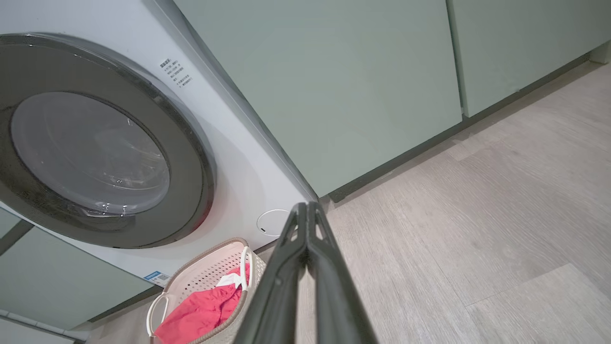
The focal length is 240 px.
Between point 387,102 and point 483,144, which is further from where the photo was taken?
point 483,144

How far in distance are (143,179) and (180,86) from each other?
27.5 centimetres

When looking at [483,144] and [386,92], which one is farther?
[483,144]

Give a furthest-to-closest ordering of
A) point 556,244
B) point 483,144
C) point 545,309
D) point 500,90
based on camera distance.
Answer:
point 483,144
point 500,90
point 556,244
point 545,309

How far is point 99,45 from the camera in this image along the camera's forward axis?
357 mm

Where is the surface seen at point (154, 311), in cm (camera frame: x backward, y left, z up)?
(-59.2, 39.4, -31.1)

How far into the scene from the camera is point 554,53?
0.500 metres

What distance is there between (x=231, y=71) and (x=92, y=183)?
457 millimetres

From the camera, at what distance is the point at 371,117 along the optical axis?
0.535 metres

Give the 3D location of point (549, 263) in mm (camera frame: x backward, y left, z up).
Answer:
(-379, -415, -124)

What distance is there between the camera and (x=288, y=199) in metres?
0.636

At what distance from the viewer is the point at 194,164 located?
481 millimetres

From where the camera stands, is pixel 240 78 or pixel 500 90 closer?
pixel 240 78

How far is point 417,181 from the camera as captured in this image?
2.108 feet

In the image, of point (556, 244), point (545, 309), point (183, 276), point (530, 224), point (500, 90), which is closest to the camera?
point (545, 309)

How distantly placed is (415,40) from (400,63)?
47mm

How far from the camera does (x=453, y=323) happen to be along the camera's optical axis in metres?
0.399

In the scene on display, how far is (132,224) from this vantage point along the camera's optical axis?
1.909 ft

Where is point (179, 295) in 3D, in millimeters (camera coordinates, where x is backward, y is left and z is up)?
(-661, 366, -300)

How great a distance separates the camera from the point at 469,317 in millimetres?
393

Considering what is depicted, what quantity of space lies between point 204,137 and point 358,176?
395mm

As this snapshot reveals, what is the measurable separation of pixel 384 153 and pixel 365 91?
0.175 meters

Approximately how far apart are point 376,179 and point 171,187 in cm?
56.5
